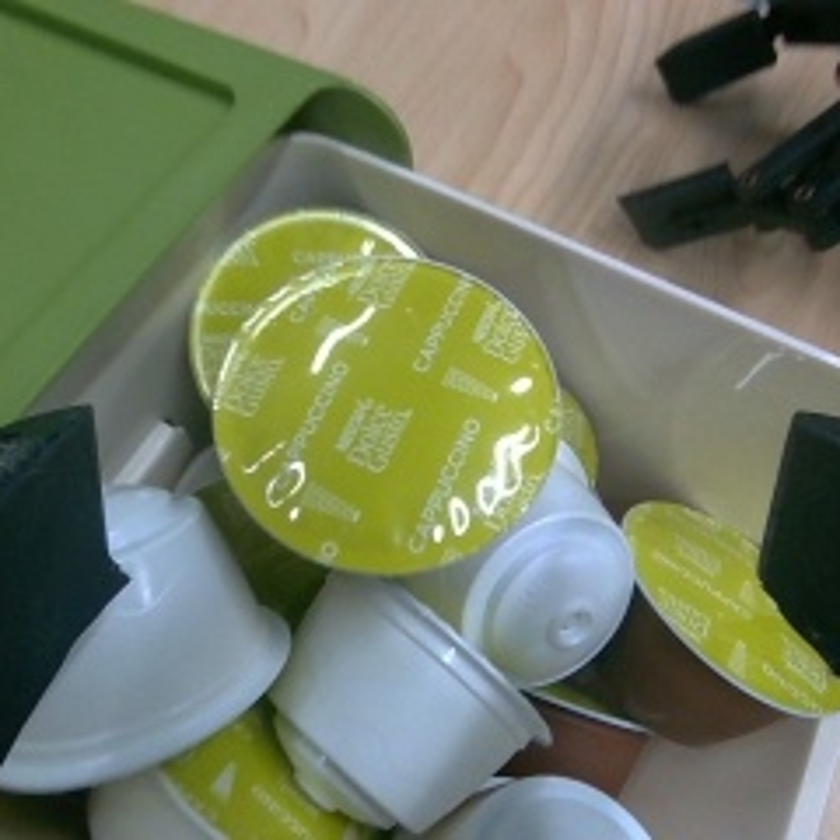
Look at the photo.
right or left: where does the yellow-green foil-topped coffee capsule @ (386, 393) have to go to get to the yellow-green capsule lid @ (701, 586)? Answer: Right.
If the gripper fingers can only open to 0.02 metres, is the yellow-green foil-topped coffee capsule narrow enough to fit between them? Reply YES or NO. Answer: NO.
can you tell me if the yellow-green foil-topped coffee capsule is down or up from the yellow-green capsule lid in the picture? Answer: Up.
